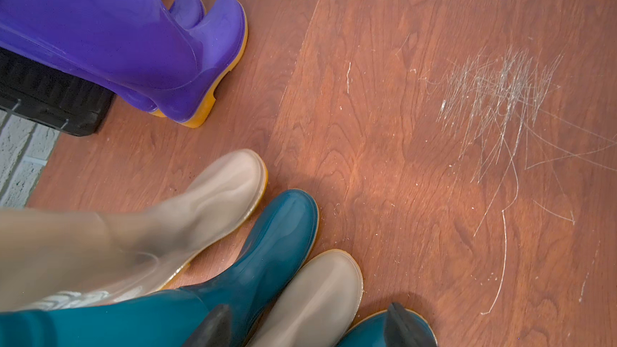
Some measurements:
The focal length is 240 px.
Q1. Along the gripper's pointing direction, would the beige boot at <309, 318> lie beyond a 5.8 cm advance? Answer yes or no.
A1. yes

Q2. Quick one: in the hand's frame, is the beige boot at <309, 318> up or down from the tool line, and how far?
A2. 15.0 cm down

